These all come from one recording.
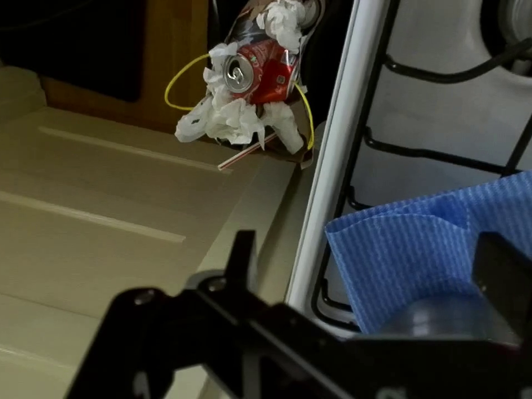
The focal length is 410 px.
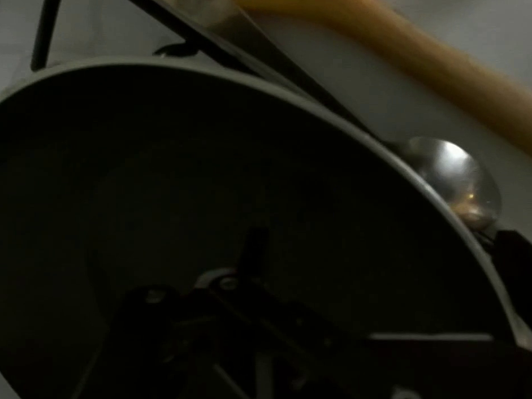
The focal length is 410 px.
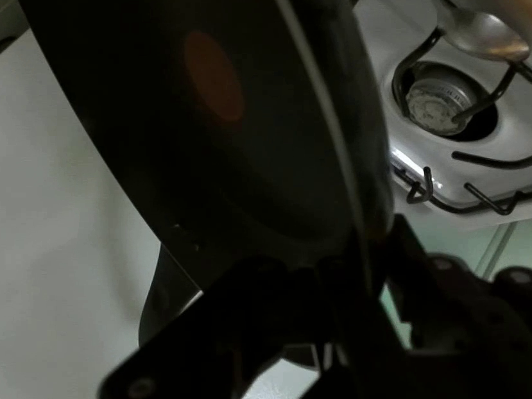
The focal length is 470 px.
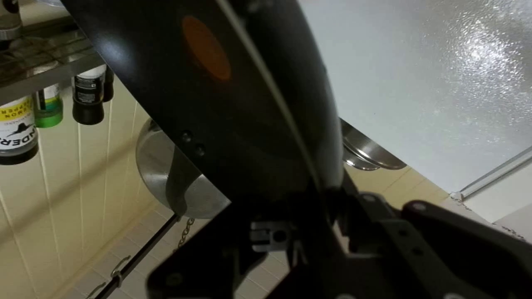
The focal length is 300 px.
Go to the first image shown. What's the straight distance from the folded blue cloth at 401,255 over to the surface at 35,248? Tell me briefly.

85.3 cm or so.

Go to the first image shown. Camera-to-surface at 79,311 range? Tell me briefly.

Somewhere near 78.6 cm.

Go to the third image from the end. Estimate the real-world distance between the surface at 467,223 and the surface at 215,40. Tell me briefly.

Around 14.4 cm.

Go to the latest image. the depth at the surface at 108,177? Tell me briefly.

About 86.9 cm from the camera.

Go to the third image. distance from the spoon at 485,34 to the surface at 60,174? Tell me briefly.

Roughly 43.4 cm in a straight line.

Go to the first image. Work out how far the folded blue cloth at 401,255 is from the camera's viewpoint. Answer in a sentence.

The depth is 33.8 cm.

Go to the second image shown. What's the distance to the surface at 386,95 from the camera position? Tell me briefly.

Roughly 18.0 cm from the viewpoint.

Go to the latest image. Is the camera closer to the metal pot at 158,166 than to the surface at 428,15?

Nope.

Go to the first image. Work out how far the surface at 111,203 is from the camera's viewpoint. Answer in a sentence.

I'd say 108.9 cm.

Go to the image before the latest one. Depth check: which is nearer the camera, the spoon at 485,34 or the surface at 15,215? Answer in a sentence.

It's the spoon at 485,34.

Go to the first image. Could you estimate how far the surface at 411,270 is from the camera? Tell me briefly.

Estimated at 34.7 cm.

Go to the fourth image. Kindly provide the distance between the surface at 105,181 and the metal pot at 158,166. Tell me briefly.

approx 43.4 cm

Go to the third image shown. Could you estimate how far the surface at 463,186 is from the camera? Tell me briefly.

Close to 46.1 cm.

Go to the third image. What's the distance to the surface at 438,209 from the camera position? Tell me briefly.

About 51.9 cm.

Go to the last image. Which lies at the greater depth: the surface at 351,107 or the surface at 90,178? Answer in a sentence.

That's the surface at 90,178.

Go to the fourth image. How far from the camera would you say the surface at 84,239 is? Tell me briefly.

Looks like 98.8 cm.

